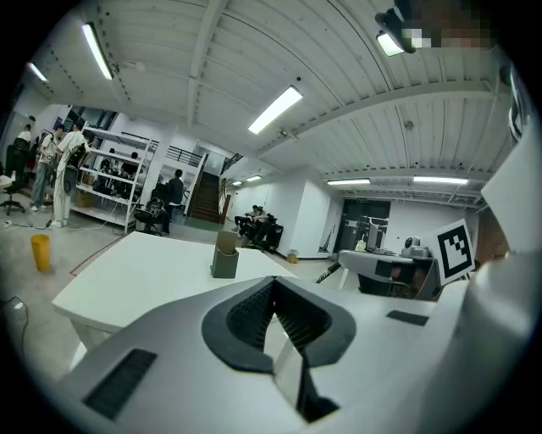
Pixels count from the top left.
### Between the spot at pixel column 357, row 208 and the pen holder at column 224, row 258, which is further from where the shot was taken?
spot at pixel column 357, row 208

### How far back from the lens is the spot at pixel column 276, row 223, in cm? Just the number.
406.4

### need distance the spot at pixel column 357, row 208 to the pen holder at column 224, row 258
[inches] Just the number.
212.5

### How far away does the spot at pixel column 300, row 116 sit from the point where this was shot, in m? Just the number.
1.871

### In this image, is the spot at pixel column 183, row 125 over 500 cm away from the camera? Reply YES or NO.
NO

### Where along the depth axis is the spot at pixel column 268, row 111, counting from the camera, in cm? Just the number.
151.5

